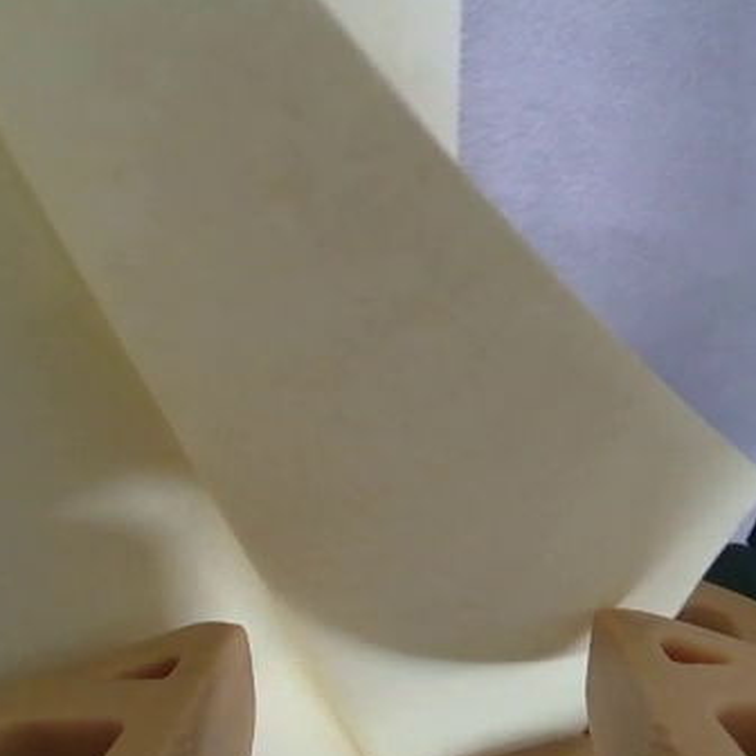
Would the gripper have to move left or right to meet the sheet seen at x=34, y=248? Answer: Left
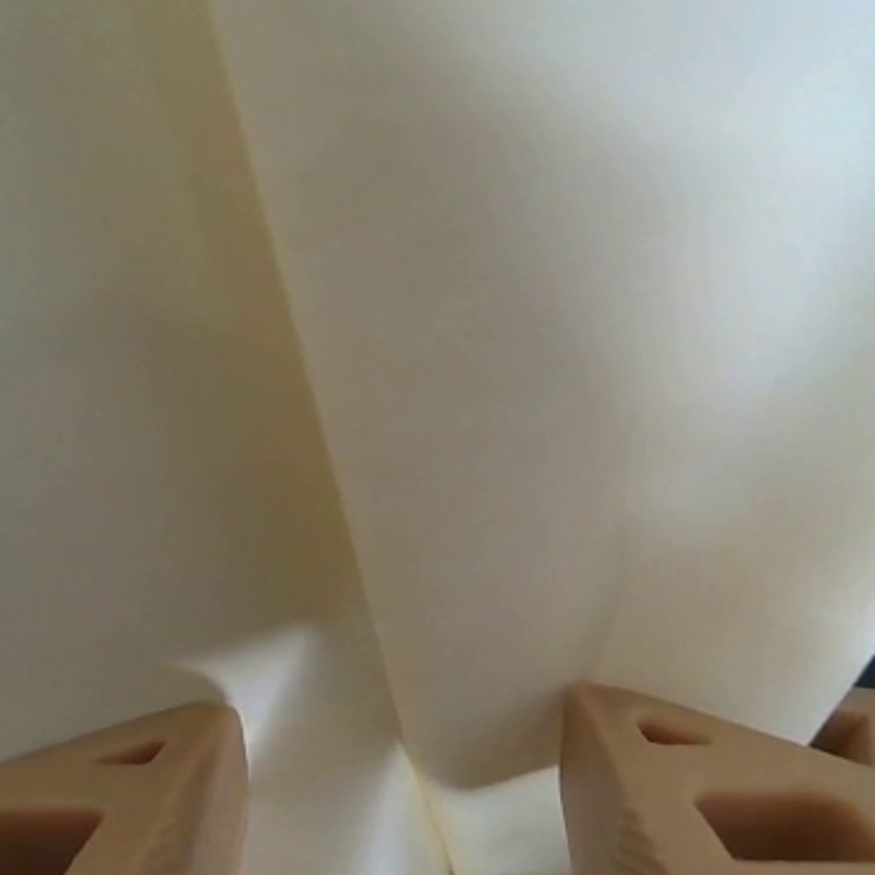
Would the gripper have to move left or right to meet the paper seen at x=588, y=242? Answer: Right
